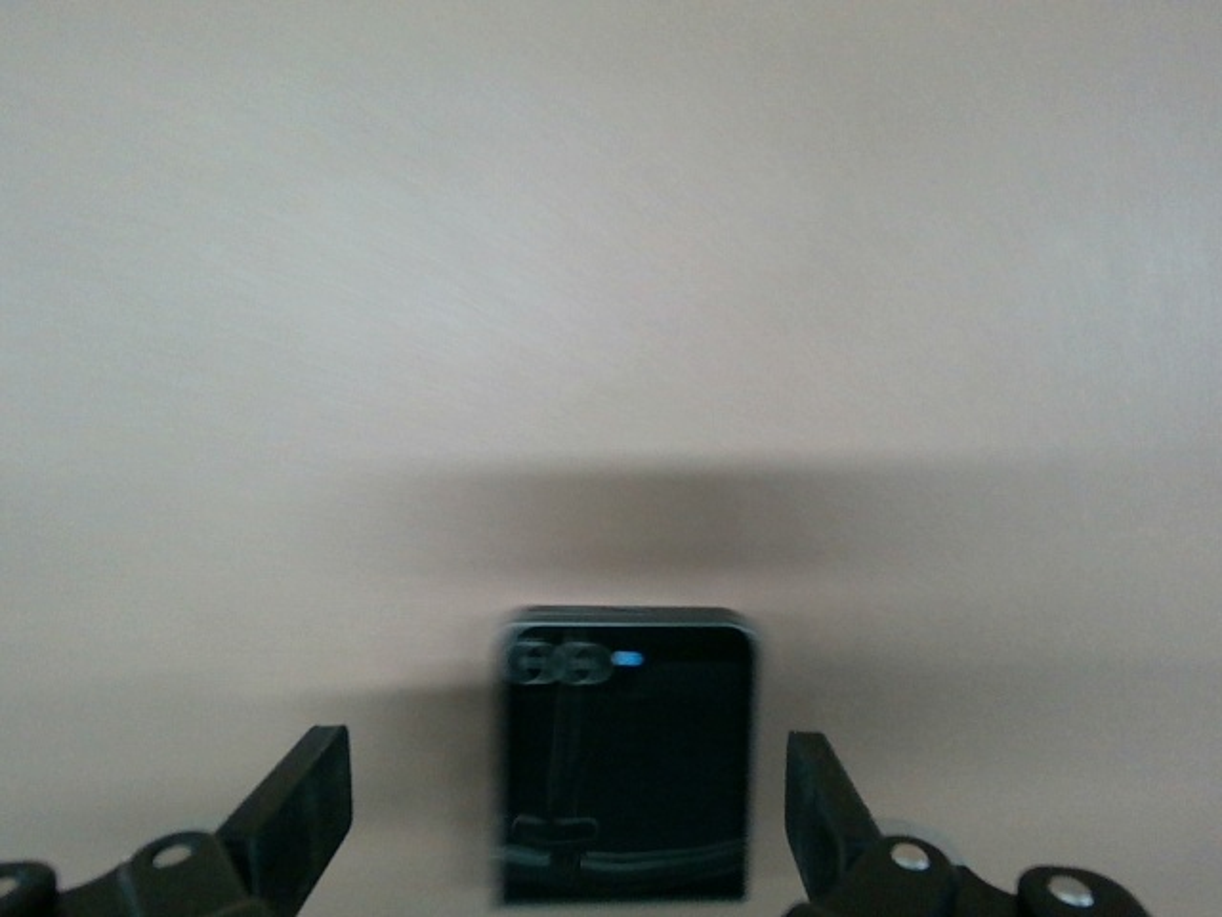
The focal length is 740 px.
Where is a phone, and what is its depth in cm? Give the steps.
Position in the image: (625, 702)
Endpoints: (503, 754), (751, 754)
Span in the image = 751 − 503 = 248 px
Real span ≈ 6.7 cm
Depth = focal length × real span ÷ span in the image = 740 × 6.7 ÷ 248 = 20.0 cm
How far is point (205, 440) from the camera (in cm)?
19.7
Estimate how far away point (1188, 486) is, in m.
0.212
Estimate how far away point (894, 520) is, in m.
0.209
